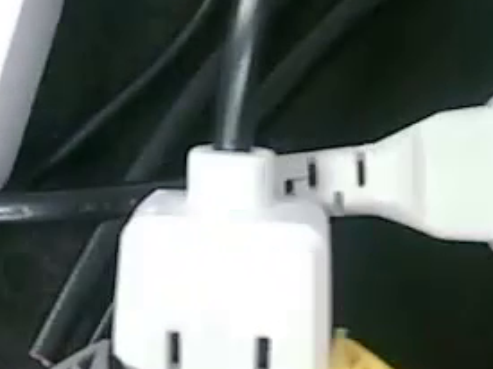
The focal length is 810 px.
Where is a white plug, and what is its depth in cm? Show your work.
Position in the image: (223, 323)
Edge pixels: (113, 339), (326, 352)
Size in the image = √((326 − 113)² + (352 − 339)²) = 213 px
Real size ≈ 2.9 cm
Depth = focal length × real size ÷ size in the image = 810 × 2.9 ÷ 213 = 11.0 cm
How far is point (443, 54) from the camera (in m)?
0.128
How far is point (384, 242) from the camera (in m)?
0.132
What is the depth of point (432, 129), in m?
0.116
